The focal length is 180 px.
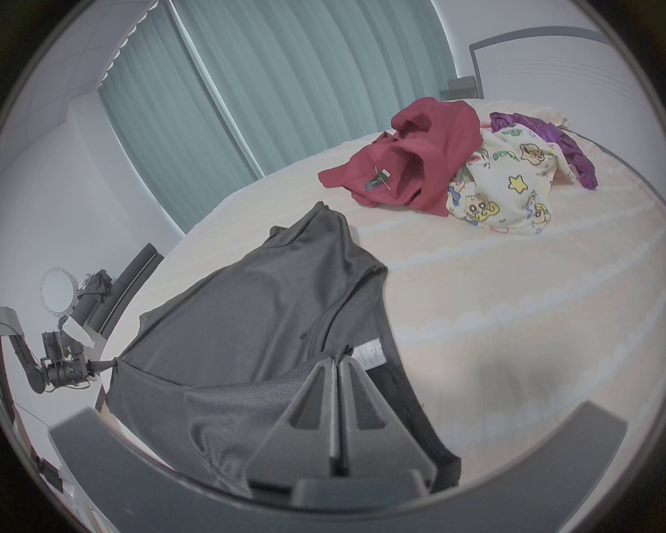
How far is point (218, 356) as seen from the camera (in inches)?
7.16

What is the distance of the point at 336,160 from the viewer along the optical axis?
2.151ft

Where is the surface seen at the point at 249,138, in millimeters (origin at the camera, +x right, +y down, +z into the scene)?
(-731, -1118, 1281)

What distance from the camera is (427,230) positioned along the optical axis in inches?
7.86

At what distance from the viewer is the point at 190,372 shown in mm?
174

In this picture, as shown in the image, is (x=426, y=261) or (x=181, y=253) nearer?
(x=426, y=261)

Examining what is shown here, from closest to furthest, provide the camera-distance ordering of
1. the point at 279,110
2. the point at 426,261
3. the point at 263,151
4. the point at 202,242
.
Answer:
the point at 426,261, the point at 202,242, the point at 279,110, the point at 263,151

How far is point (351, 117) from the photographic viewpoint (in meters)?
1.136

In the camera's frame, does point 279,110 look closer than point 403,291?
No

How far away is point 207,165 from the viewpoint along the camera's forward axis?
146.6 cm

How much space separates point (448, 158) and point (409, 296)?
178mm

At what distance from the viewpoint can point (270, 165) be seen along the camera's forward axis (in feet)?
4.757

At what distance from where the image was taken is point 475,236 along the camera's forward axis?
16.5cm

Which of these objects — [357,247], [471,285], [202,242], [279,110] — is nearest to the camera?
[471,285]

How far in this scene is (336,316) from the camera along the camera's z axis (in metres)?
0.165

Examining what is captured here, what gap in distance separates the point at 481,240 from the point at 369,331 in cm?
15.3

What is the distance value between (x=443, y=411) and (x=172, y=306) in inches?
18.69

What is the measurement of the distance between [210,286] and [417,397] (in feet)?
1.163

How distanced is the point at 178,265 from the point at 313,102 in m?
1.414

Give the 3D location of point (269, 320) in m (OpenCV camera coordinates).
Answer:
(-0.071, 0.059, 0.189)

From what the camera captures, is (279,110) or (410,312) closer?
(410,312)

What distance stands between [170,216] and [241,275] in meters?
2.755

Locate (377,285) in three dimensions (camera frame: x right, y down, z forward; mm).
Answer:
(43, 18, 170)
